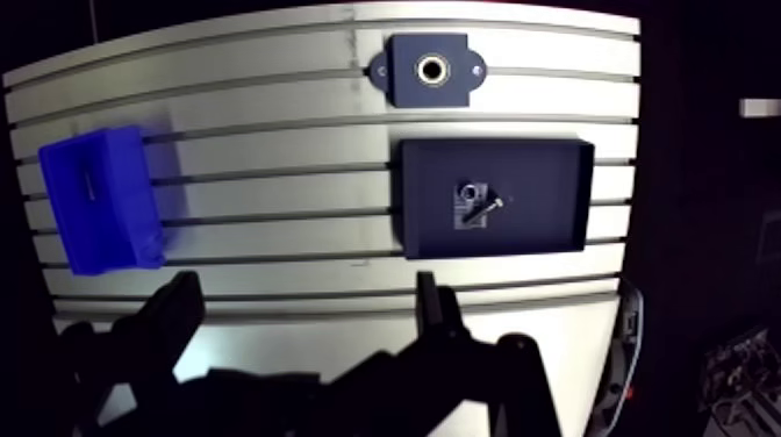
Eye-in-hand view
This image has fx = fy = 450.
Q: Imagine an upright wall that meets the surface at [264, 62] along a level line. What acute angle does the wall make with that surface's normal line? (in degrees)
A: 0
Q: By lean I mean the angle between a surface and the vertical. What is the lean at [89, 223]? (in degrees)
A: 3
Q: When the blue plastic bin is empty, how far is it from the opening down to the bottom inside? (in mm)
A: 76
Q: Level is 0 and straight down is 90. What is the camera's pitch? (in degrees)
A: 71
